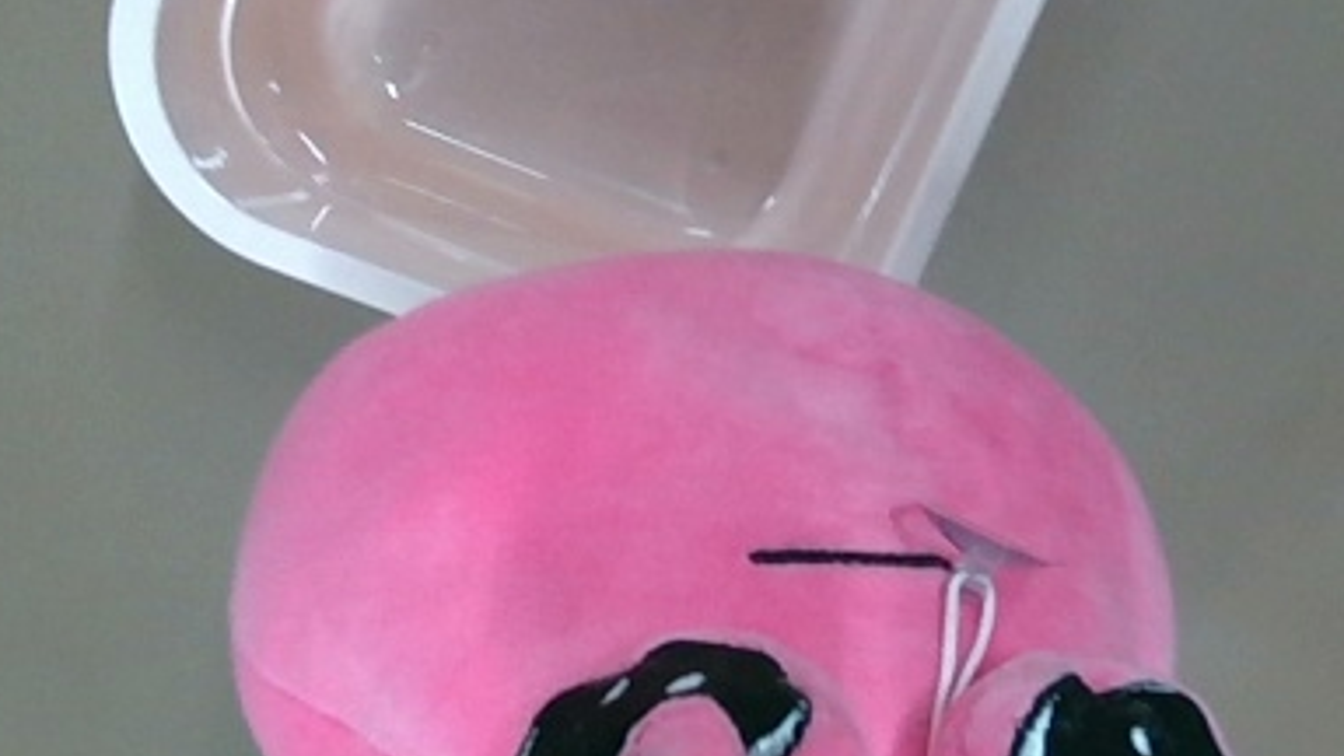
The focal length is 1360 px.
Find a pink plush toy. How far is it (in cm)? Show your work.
Pixel: (698, 523)
Endpoints: (255, 721), (1172, 641)
Size in the image = sqrt((1172 - 255)^2 + (721 - 641)^2) = 920 px
Physical size ≈ 15.5 cm
Distance from the camera = focal length * physical size / size in the image = 1360 * 15.5 / 920 = 22.9 cm
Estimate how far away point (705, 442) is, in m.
0.23
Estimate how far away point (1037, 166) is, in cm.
53.5
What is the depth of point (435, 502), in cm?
22.8
